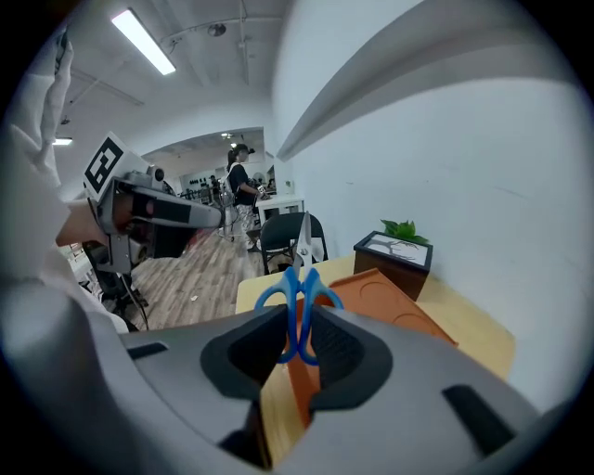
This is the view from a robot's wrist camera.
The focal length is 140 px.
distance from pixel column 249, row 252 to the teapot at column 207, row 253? Teapot not found.
I'd like the distance from the camera to pixel column 257, row 146. Approximately 14.7 ft.
How far is the blades from me, looking through this camera? Approximately 0.5 ft.
